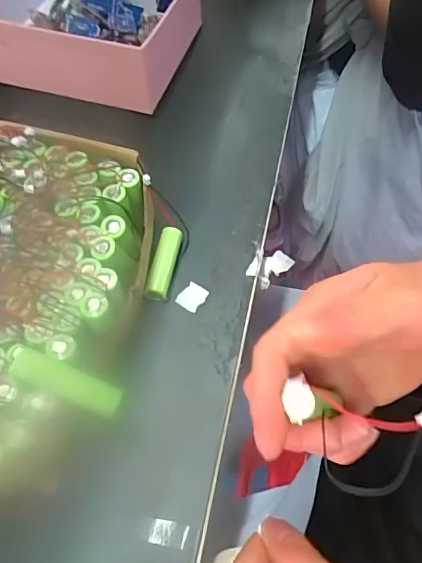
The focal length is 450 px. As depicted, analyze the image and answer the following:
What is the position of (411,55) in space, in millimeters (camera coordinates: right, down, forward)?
(219, -246, 483)

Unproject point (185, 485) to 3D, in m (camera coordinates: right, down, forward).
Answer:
(-0.013, 0.106, 0.238)

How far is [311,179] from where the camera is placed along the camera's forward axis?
2.022ft

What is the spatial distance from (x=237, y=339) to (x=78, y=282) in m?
0.100

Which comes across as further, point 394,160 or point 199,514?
point 394,160

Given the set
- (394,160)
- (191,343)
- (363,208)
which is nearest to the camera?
(191,343)

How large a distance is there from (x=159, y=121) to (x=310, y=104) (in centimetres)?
22.1

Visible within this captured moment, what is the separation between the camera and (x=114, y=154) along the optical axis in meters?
0.283

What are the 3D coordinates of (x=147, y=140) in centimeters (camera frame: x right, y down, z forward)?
(-7.9, -17.5, 56.6)

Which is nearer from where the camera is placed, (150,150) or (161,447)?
(161,447)

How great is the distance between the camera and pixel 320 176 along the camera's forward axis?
608 millimetres

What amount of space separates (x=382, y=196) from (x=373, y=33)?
0.215m

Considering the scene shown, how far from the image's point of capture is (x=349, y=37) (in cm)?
60.7

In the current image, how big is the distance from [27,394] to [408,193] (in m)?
0.542

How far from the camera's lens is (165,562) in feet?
0.731

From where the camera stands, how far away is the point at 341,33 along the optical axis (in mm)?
599

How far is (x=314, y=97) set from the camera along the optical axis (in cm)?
61.1

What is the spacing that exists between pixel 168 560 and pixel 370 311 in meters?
0.155

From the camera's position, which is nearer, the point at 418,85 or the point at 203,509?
the point at 203,509

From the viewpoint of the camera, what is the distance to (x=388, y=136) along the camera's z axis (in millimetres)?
564

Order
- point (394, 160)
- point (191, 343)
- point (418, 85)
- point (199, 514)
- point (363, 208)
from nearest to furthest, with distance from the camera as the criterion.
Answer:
point (199, 514) → point (191, 343) → point (418, 85) → point (394, 160) → point (363, 208)

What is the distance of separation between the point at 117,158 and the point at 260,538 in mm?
235

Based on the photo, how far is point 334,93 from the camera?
57.8 centimetres
